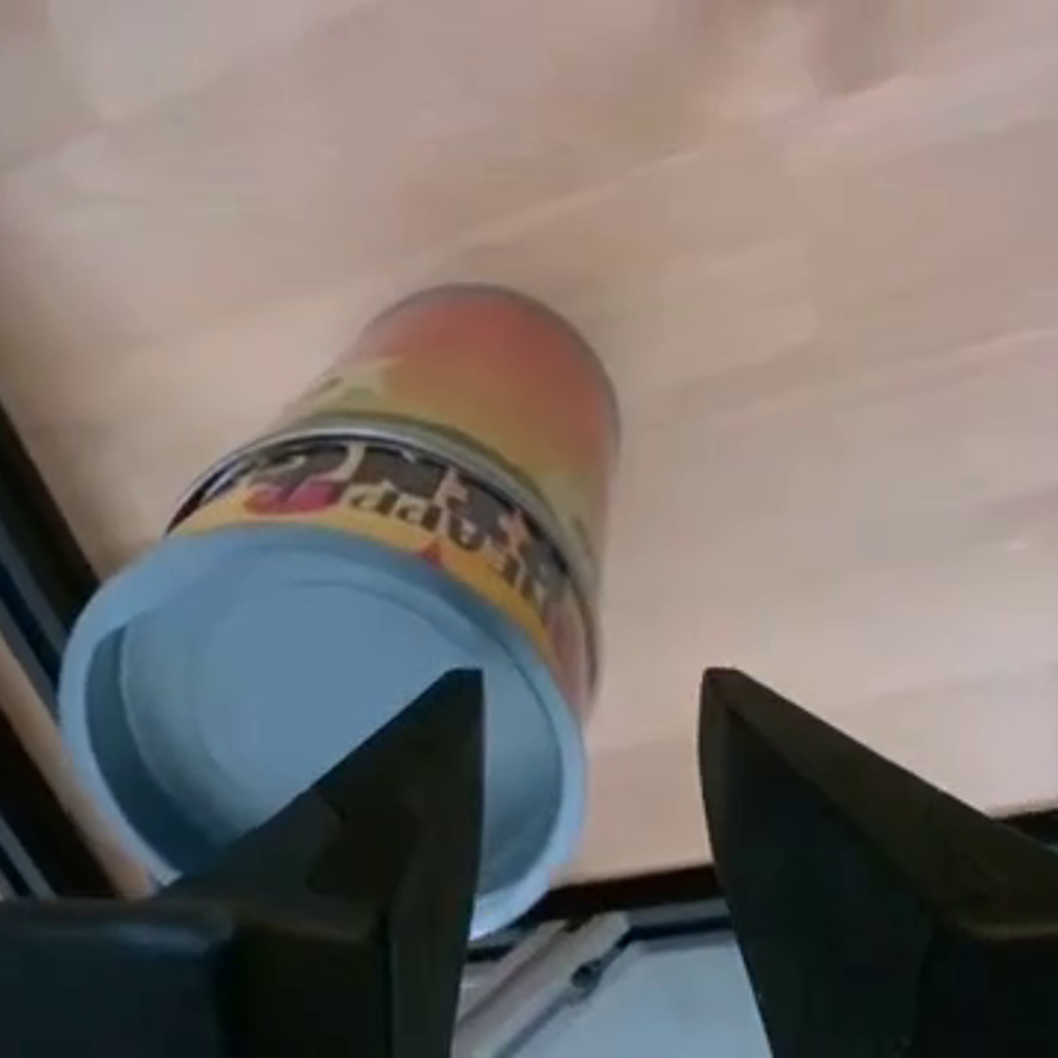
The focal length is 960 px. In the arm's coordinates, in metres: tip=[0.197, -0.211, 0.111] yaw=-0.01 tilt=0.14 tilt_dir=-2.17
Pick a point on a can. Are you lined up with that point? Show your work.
Can: at (377, 559)
Where the gripper would land: (586, 647)
Gap right in the image ≈ -0.025 m
Gap up in the image ≈ 0.014 m
Image right, in the arm's axes = (cos(yaw), sin(yaw)) = (cos(-0.01), sin(-0.01)) = (1.000, -0.010)
Image up, in the arm's axes = (-sin(yaw), cos(yaw)) = (0.010, 1.000)
Move = gap right × image right + gap up × image up = -0.025 × (1.000, -0.010) + 0.014 × (0.010, 1.000) = (-0.025, 0.014) m
New position = tip + move = (0.197, -0.211) + (-0.025, 0.014) = (0.172, -0.197) m
Distance to move = √((-0.025)² + 0.014²) = 0.029 m
Lined up (within 0.02 m)? 0.029 ≥ 0.02, so no
